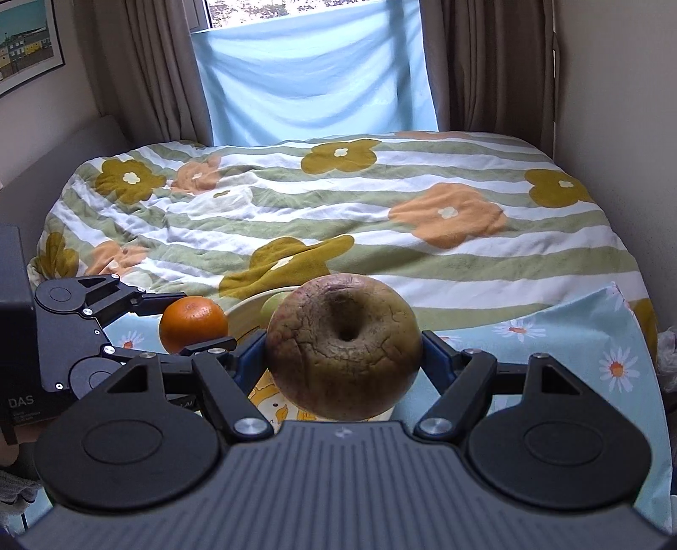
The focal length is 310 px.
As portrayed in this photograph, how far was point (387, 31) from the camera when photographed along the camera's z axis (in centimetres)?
109.8

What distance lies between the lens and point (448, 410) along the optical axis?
0.208 feet

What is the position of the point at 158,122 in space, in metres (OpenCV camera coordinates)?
(-0.928, -0.702, 1.288)

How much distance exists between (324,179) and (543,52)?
1030 millimetres

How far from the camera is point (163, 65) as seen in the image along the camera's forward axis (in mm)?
1095

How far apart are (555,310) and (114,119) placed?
6.292 ft

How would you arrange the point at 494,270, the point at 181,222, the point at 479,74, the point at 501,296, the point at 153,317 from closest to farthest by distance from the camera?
the point at 153,317 → the point at 501,296 → the point at 494,270 → the point at 181,222 → the point at 479,74

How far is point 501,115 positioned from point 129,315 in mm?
1407

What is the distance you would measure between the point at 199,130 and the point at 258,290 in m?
1.232

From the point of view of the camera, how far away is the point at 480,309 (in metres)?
0.515

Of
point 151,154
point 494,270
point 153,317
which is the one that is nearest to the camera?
point 153,317

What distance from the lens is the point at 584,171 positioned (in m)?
0.861

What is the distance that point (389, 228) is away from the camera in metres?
0.715

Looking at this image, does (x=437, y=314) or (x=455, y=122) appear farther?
(x=455, y=122)

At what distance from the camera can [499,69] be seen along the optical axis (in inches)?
38.62

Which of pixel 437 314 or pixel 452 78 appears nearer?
pixel 437 314

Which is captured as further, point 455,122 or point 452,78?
point 455,122

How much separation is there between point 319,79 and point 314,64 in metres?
0.075

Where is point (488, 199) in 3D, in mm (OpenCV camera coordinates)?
(379, -161, 747)

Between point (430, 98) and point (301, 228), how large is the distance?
0.961 m

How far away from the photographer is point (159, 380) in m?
0.069

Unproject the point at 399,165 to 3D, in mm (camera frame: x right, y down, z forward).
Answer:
(176, -296, 927)

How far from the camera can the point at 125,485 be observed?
33 mm
